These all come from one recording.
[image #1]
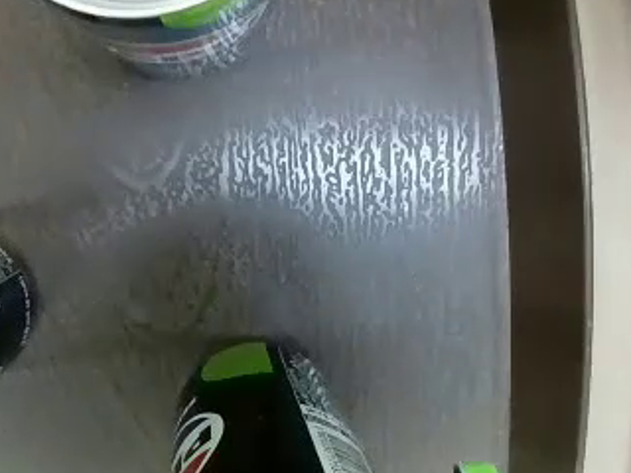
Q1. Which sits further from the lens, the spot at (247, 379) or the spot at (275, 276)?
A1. The spot at (275, 276).

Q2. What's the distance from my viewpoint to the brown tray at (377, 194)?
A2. 22.6 cm.

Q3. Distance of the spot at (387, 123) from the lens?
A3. 22.3 cm.

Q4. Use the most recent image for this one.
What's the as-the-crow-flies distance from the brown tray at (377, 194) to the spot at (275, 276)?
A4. 4.2 cm.

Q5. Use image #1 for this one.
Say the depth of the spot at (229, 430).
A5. 15.8 cm.

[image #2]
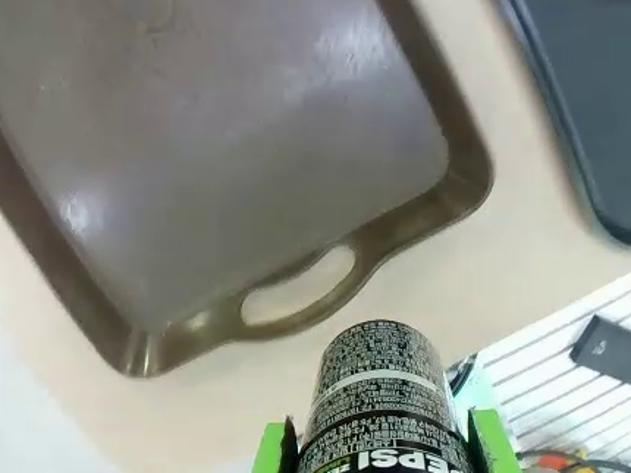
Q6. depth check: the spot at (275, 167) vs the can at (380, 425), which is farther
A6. The spot at (275, 167).

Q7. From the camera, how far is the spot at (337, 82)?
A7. 30.7 cm.

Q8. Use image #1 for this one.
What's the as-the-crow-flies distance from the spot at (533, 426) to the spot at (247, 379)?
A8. 11.2 cm.

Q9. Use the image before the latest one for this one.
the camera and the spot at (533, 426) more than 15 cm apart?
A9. Yes.

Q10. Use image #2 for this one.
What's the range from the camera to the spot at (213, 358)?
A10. 37.5 cm.

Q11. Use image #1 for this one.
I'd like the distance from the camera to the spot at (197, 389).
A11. 20.6 cm.

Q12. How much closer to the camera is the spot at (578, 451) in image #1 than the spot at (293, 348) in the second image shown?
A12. 14.2 cm.

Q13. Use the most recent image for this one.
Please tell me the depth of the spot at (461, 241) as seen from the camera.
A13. 33.9 cm.

